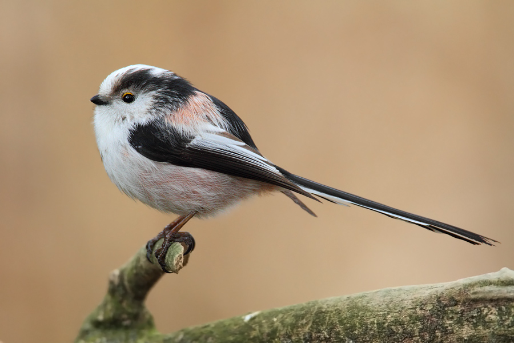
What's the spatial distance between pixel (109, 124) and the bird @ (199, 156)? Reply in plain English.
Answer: The Euclidean distance from pixel (109, 124) to the bird @ (199, 156) measures 1.3 inches.
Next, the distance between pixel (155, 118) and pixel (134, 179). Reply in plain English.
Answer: The straight-line distance between pixel (155, 118) and pixel (134, 179) is 0.8 inches.
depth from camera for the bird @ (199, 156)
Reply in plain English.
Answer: Looking through the camera, the bird @ (199, 156) is about 8.2 inches away.
